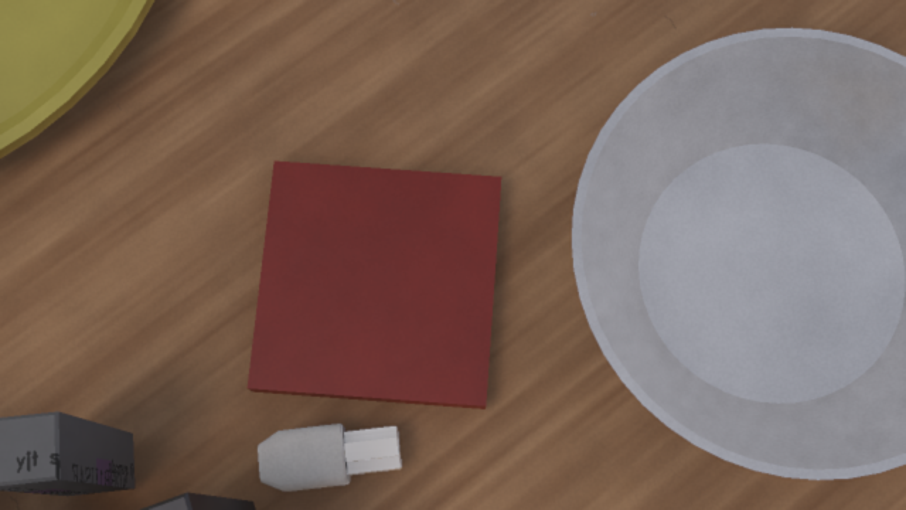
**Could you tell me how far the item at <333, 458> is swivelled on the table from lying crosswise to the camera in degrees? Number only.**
7

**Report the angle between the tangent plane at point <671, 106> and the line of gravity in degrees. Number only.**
32

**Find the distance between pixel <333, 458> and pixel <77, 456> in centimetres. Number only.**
6.9

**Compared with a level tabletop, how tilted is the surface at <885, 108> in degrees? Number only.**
58

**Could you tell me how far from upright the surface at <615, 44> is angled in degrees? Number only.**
90

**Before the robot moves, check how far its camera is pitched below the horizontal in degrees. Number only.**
76

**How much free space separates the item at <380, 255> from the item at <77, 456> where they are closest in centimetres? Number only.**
3.6

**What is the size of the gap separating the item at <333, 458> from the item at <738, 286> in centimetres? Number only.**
6.3

